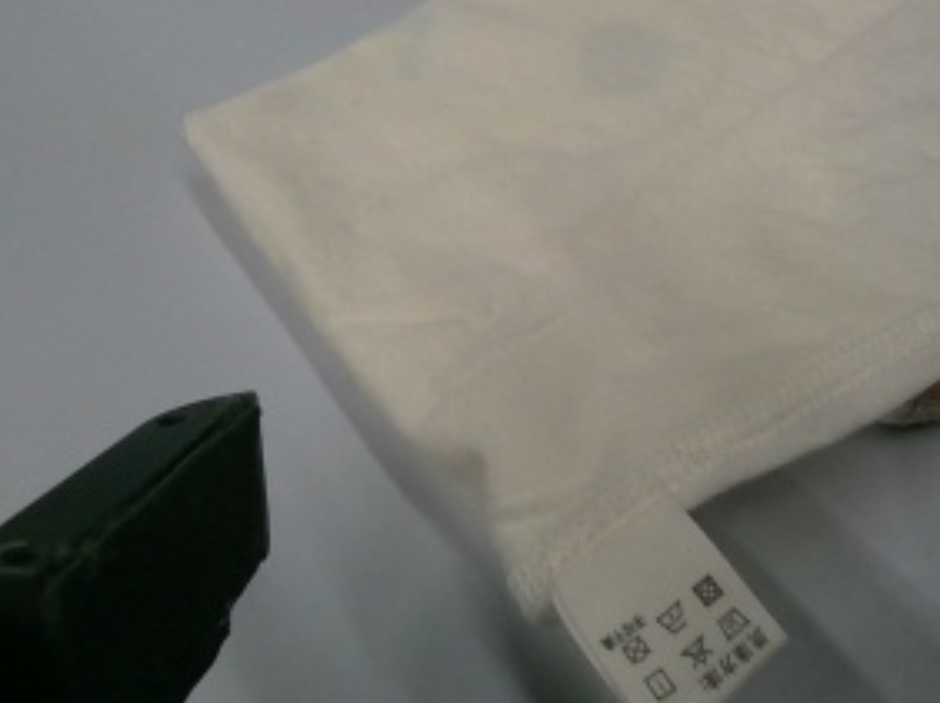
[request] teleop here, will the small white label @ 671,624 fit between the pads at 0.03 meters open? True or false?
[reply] True.
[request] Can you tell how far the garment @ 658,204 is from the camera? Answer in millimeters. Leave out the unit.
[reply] 136
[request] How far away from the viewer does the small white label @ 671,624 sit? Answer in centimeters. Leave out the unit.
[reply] 8.3
